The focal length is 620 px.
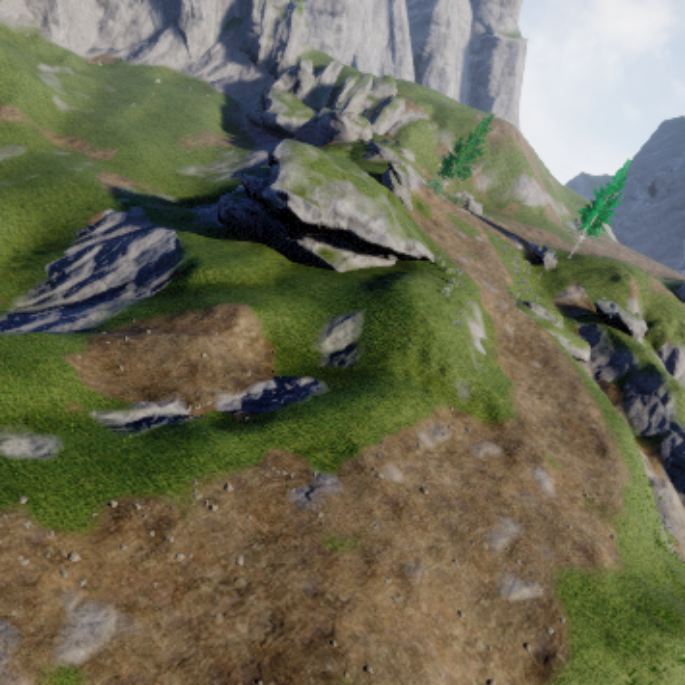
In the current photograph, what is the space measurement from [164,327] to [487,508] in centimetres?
1831

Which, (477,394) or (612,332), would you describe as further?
(612,332)

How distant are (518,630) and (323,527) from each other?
744 centimetres

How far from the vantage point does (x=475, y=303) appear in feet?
141

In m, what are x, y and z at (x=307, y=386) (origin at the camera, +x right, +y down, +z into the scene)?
(-1.86, 2.11, 31.06)

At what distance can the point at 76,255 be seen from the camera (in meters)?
42.3

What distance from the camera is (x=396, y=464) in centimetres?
2679

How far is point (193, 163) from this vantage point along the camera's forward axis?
64038 millimetres

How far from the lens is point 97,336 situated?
3053 cm

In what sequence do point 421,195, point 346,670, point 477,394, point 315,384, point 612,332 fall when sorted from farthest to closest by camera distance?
point 421,195, point 612,332, point 477,394, point 315,384, point 346,670

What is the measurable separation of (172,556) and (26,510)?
4720mm

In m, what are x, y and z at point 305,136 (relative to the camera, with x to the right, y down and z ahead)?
(-4.20, -22.97, 66.57)

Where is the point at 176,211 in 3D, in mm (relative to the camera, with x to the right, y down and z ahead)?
(-13622, -10797, 48518)

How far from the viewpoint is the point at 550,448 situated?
33.1 meters

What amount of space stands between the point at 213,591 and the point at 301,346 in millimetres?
17379

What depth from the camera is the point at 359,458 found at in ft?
86.0

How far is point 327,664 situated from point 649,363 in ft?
132

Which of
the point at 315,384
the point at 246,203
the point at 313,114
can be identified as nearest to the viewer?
the point at 315,384

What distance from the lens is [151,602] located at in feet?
58.5

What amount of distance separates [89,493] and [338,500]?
9026mm

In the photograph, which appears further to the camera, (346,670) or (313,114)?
(313,114)

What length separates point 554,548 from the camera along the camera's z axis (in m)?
26.5
